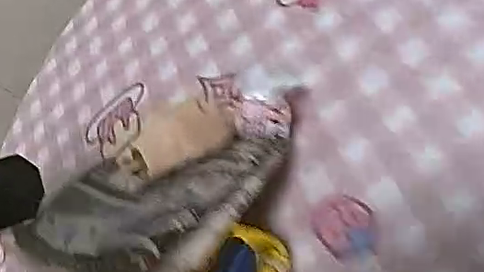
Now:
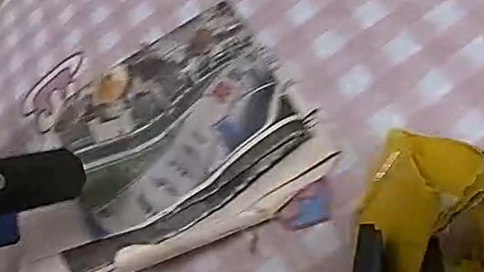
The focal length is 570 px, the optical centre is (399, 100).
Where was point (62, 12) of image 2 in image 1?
[121, 43]
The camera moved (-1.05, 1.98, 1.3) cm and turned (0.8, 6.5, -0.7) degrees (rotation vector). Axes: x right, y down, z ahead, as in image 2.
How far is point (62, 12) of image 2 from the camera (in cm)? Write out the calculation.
Same point in image 1: (121, 43)
Lens distortion: too large to triangulate
Depth by eye ≈ 31.3 cm
